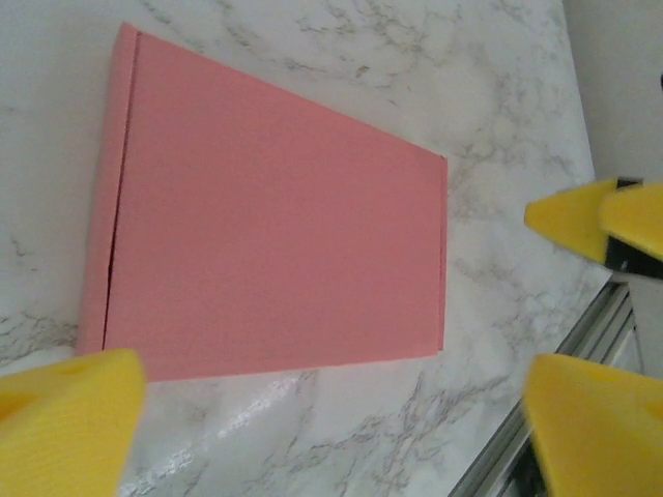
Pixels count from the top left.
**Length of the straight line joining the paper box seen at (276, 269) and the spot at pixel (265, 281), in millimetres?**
About 7 millimetres, straight-line.

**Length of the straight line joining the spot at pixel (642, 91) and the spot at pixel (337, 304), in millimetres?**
About 575 millimetres, straight-line.

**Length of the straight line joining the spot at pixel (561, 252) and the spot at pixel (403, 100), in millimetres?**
About 295 millimetres, straight-line.

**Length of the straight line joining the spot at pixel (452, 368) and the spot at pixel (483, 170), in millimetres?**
About 175 millimetres, straight-line.

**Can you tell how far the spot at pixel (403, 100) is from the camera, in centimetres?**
It's roughly 29.6 centimetres from the lens.

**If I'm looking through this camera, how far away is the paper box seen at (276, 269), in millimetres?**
Somewhere near 184 millimetres.

